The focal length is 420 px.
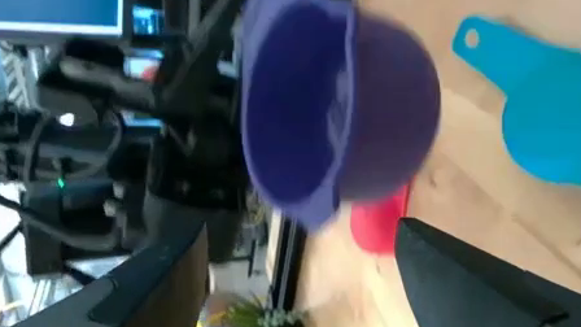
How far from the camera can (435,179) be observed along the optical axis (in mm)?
336

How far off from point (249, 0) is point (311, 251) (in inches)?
19.21

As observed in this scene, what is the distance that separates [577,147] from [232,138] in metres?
0.163

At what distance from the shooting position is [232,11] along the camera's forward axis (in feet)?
0.647

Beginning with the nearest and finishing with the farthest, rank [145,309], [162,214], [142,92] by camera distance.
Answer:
1. [145,309]
2. [162,214]
3. [142,92]

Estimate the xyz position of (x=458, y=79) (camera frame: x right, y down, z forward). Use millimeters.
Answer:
(120, -60, 307)

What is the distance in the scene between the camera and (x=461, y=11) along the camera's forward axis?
303 mm

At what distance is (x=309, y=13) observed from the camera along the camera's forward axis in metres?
0.147

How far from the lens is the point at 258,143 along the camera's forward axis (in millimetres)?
167

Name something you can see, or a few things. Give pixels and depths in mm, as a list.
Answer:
- light blue cup (579,109): 184 mm

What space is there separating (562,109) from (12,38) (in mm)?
876

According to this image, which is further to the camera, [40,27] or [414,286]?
[40,27]

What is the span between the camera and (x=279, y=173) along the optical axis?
0.162m

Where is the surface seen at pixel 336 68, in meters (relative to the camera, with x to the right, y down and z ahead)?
(0.018, -0.037, 0.165)

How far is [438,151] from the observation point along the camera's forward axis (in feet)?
1.084

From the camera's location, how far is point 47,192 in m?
0.254

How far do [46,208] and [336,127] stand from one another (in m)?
0.189

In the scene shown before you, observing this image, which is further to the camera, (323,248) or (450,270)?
(323,248)
